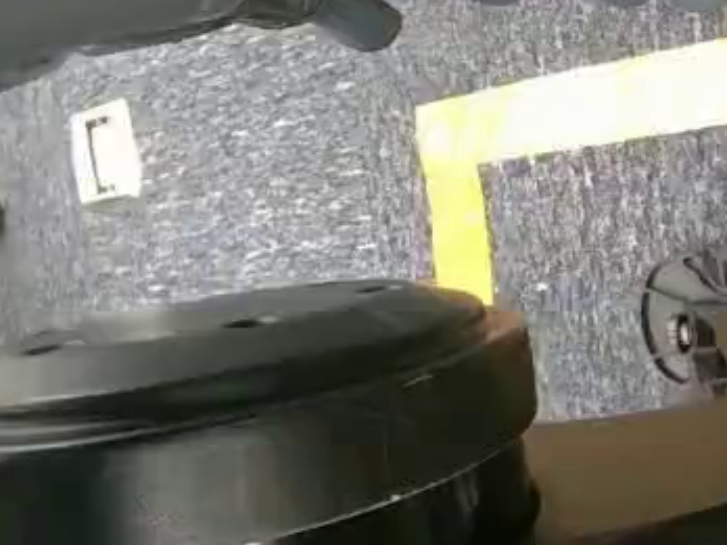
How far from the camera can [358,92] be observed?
32.85 inches

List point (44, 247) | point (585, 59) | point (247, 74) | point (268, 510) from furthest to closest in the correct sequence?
1. point (44, 247)
2. point (247, 74)
3. point (585, 59)
4. point (268, 510)

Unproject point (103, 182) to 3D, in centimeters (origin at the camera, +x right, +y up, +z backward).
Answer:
(-29.8, 10.6, -112.3)

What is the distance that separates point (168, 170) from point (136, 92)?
0.099 metres

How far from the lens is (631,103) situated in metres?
0.644

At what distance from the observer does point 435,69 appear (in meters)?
0.768

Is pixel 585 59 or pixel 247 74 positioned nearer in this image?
pixel 585 59

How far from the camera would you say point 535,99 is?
70.1 cm

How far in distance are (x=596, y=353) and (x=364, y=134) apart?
0.980ft

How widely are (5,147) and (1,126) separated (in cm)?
2.7

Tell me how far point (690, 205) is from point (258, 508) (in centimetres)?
56.3

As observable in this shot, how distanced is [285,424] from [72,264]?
1.127 m

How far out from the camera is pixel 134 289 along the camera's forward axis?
110.9cm

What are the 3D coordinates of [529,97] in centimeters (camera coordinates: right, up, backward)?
(13.3, 14.0, -70.6)

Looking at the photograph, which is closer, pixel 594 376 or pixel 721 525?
pixel 721 525

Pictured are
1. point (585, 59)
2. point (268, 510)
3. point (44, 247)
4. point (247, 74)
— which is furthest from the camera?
point (44, 247)

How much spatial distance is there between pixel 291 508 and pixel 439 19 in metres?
0.684

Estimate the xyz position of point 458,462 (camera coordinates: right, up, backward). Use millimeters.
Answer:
(15, -29, -136)

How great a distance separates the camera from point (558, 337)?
71.6cm

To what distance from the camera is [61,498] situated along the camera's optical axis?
12.5cm

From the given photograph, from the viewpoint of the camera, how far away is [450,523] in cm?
14.0

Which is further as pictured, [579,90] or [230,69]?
[230,69]

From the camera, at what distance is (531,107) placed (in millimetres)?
705
